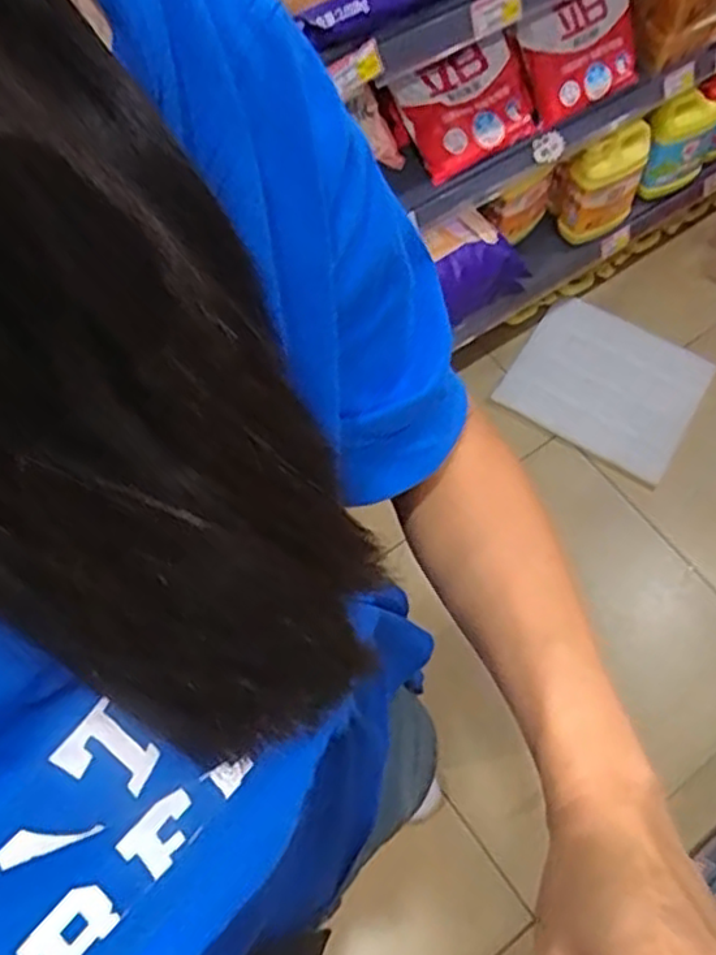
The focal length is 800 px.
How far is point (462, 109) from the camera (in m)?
1.212
